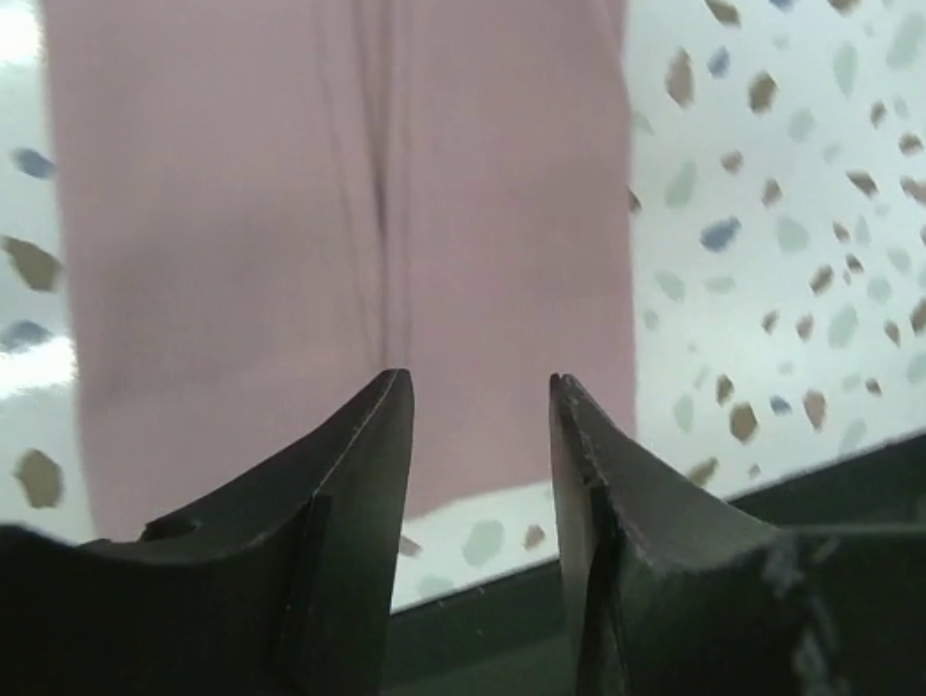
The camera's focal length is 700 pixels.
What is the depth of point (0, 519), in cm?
22.3
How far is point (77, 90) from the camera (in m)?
0.21
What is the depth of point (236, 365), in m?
0.24
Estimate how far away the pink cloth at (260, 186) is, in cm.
24.0
